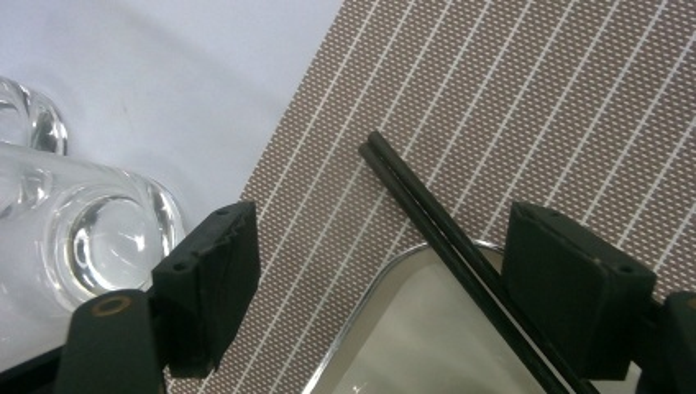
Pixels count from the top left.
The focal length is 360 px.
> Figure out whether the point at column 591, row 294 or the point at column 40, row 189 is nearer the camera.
When the point at column 40, row 189 and the point at column 591, row 294 are compared by distance to the camera, the closer is the point at column 591, row 294.
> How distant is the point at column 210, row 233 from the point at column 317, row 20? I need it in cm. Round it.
The straight-line distance between the point at column 317, row 20 and the point at column 210, row 233 is 10 cm.
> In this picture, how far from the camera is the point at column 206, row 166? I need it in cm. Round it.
From the lens, the point at column 206, row 166 is about 15 cm away.
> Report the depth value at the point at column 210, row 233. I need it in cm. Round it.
Relative to the camera, the point at column 210, row 233 sits at a depth of 8 cm.
